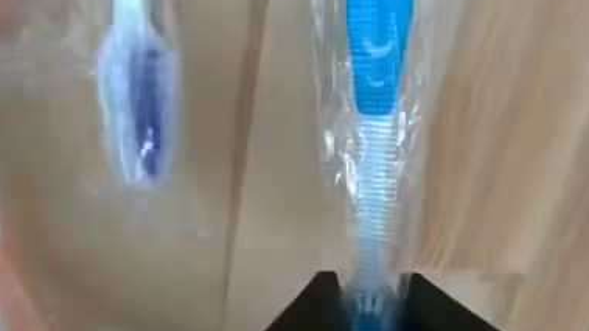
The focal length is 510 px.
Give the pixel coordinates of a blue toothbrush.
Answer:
(378, 67)

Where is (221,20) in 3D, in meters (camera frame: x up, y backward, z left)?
(0.030, -0.109, 0.015)

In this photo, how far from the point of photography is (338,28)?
112mm

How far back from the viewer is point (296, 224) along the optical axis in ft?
0.42

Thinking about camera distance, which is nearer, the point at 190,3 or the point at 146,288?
the point at 190,3

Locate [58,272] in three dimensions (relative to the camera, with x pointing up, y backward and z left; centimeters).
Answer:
(-2.6, -12.1, 5.6)

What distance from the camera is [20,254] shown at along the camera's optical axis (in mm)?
116

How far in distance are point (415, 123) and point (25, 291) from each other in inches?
3.92

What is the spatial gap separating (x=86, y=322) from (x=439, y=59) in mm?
108

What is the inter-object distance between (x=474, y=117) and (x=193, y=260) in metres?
0.08

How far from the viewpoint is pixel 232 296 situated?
0.13m

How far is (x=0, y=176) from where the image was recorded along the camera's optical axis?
112 millimetres

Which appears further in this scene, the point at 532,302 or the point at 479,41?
the point at 532,302

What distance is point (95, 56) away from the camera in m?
0.11

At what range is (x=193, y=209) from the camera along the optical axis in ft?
0.40

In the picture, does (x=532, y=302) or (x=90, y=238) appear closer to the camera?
(x=90, y=238)

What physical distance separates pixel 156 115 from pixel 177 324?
56mm

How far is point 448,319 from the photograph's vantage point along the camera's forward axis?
7.8 centimetres
